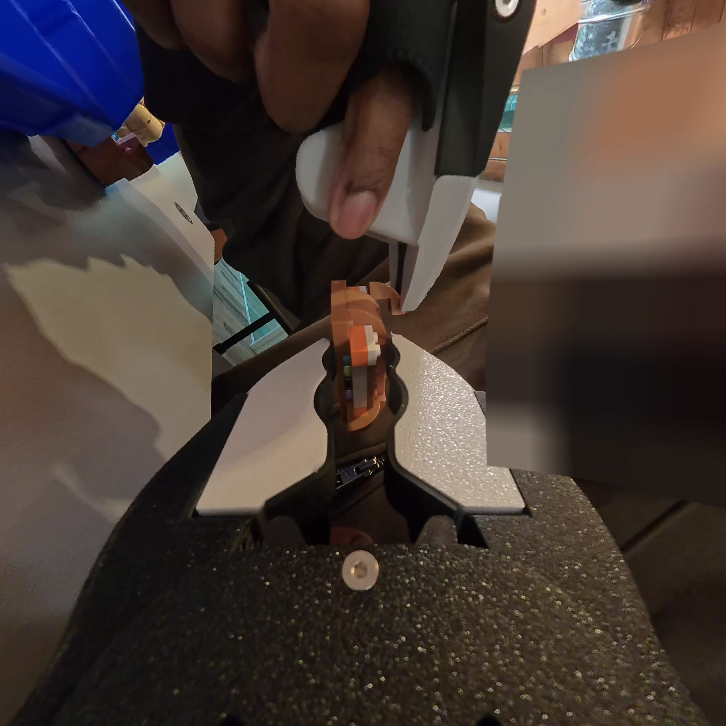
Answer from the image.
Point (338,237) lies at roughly 31.5 centimetres from the camera.
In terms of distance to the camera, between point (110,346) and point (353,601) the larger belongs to point (110,346).
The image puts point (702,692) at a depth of 13.8 centimetres.
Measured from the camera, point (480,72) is 8.3 centimetres away.
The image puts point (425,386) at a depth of 9.6 centimetres.
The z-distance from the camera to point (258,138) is 22.3 centimetres.
